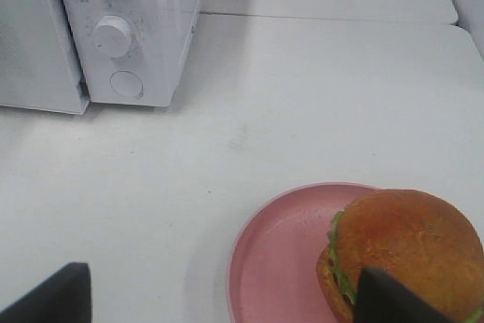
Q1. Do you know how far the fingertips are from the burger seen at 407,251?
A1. The gap is 20.7cm.

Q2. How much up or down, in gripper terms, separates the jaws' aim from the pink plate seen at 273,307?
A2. It's 15.4cm down.

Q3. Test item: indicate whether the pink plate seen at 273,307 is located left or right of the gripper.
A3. The answer is right.

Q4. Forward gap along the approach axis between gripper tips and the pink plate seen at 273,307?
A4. It's 20.4cm.

